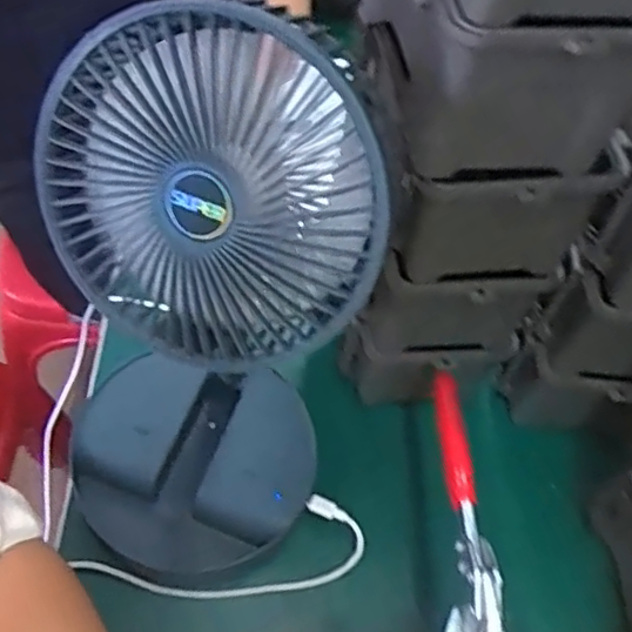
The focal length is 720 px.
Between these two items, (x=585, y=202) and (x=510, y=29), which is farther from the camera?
(x=585, y=202)

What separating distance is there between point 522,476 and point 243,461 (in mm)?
203

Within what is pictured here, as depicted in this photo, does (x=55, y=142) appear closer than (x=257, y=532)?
Yes

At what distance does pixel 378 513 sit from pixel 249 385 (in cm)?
13.5

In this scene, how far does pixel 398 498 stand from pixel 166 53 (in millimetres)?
354

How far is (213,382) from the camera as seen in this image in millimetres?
505

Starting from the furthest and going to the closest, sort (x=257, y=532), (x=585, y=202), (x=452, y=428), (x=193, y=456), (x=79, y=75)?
(x=193, y=456), (x=257, y=532), (x=452, y=428), (x=585, y=202), (x=79, y=75)

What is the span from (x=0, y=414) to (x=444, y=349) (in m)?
0.536

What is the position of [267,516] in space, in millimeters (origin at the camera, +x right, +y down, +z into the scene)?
(-31, 126, 451)

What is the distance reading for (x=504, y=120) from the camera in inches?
12.14

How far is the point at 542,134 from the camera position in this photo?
32.0cm

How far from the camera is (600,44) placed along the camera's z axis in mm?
273

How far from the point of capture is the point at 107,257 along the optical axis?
1.095 ft

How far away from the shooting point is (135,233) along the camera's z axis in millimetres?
325

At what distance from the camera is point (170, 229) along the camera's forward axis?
320 mm

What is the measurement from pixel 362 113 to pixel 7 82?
55.1cm

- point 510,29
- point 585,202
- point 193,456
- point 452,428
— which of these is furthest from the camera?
point 193,456

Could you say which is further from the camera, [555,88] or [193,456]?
[193,456]

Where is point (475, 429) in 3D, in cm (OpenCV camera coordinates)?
(11.5, 8.3, 53.7)

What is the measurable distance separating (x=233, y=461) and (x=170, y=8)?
0.922 ft

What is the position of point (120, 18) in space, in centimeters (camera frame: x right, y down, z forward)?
(-7.9, -11.9, 28.3)

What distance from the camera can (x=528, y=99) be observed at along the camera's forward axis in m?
0.300

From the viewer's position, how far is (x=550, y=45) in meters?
0.279
